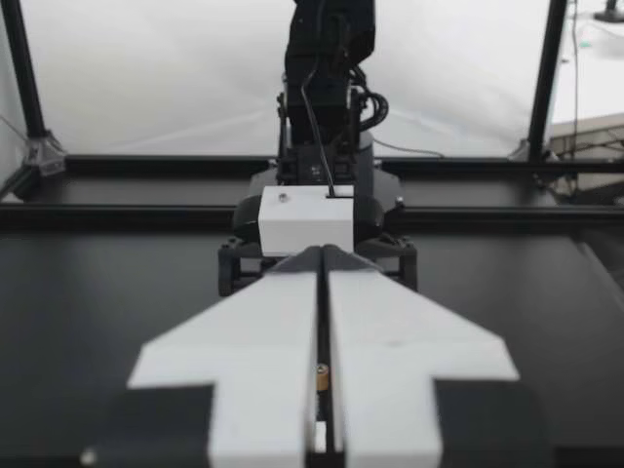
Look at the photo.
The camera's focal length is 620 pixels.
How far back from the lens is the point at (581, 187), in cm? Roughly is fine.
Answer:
~94 cm
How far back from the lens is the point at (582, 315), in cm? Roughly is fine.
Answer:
~61 cm
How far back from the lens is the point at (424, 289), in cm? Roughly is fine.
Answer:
~65 cm
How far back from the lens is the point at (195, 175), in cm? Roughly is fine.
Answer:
~92 cm
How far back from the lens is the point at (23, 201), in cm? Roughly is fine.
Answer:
~85 cm
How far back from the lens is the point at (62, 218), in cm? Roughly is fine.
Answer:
~79 cm
